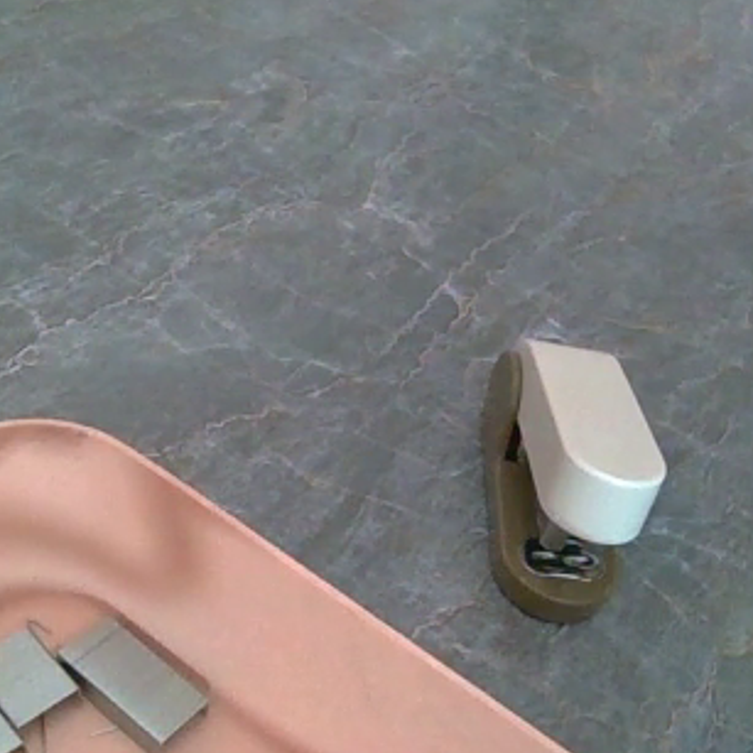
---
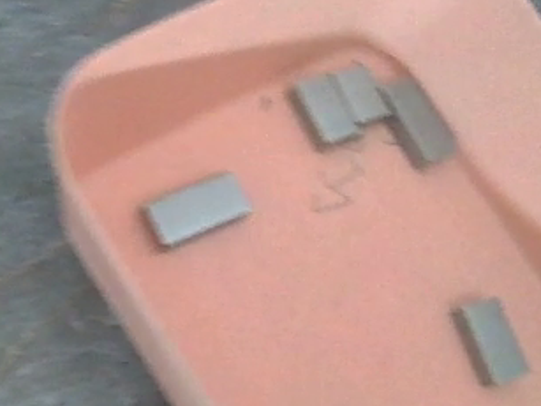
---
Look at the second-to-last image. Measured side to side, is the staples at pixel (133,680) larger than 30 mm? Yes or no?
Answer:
no
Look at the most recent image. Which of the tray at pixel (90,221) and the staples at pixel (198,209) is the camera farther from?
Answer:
The staples are the farther one.
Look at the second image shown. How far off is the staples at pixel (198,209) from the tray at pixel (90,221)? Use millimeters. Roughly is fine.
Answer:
Just about 50 mm.
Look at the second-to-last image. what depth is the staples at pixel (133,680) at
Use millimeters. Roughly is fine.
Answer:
Approximately 173 mm.
